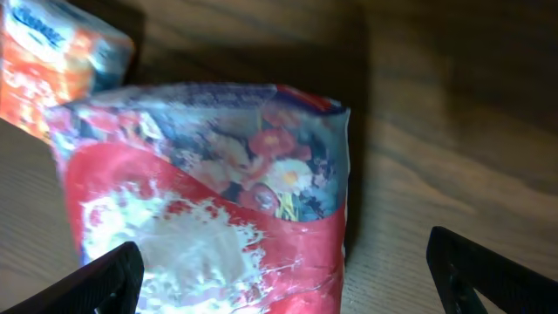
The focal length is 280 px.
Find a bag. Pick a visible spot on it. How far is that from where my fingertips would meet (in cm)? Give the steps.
Where the fingertips would meet: pixel (275, 259), depth ≈ 9.5 cm
Bag: pixel (204, 166), depth ≈ 10.4 cm
Forward = object depth − fingertip depth = 10.4 − 9.5 = 0.9 cm
Right of the fingertips ≈ -2.6 cm
Down from the fingertips ≈ -3.1 cm
Total distance = √(forward² + right² + down²) = √(0.9² + (-2.6)² + (-3.1)²) = 4.1 cm
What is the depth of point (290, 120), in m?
0.097
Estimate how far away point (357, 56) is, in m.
0.130
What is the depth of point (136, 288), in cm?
9.4
